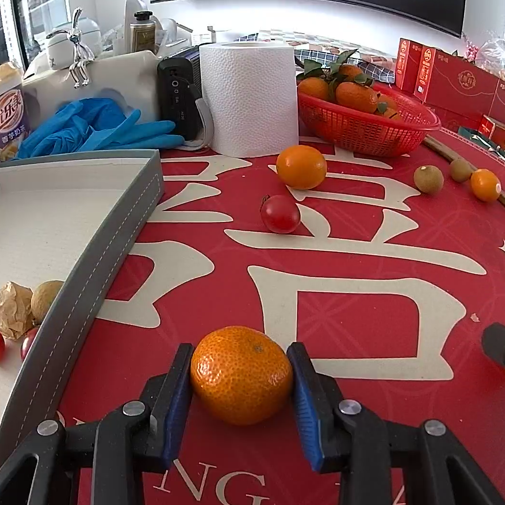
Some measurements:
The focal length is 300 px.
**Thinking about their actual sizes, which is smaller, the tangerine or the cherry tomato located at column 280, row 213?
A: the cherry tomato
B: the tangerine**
A: the cherry tomato

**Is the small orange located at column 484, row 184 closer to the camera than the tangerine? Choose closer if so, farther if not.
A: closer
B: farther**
B: farther

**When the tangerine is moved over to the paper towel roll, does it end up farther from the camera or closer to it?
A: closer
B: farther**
B: farther

